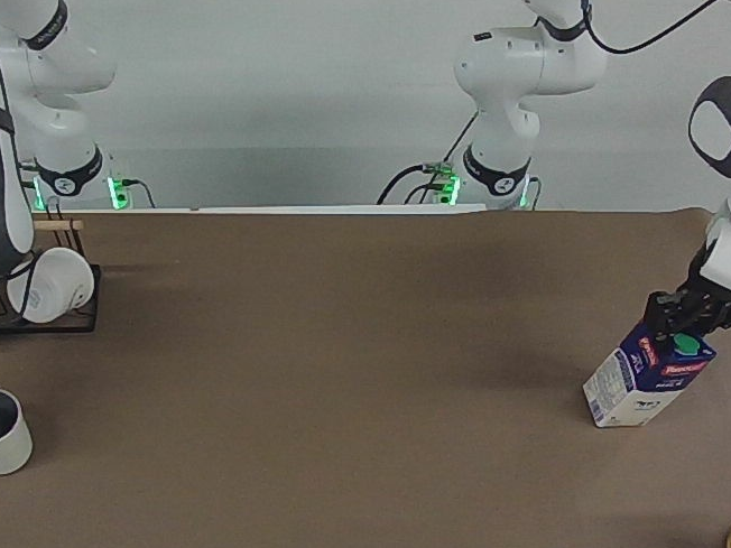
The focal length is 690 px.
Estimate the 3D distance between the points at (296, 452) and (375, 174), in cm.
121.0
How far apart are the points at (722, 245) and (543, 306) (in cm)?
43.0
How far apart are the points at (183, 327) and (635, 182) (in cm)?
160.2
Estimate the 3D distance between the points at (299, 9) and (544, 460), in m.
1.17
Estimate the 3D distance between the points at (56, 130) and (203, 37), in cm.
58.8
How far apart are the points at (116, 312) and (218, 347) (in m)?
0.18
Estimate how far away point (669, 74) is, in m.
1.76
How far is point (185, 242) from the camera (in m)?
1.21
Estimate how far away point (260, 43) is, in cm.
163.8
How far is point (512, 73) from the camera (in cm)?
111.6
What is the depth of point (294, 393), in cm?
102.6
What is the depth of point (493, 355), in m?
1.07
